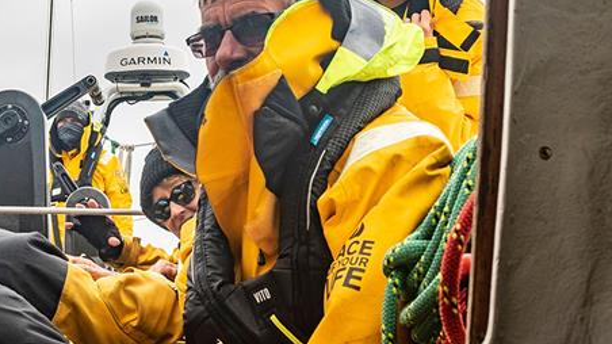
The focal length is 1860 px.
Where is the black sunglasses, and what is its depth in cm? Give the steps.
Location: (238, 29)
Opposite edges: (187, 45), (275, 18)
Size in pixels = sqrt((275 - 187)**2 + (45 - 18)**2) = 92 px
Actual size ~ 20.6 cm
Distance = focal length * actual size / size in pixels = 1860 * 20.6 / 92 = 416.5 cm
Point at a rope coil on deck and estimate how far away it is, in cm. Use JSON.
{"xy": [425, 264], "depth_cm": 318.9}
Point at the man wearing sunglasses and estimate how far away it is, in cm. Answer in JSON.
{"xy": [302, 163], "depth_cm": 381.7}
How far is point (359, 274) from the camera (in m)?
3.399
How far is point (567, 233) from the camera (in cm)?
276.4
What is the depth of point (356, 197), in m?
3.576
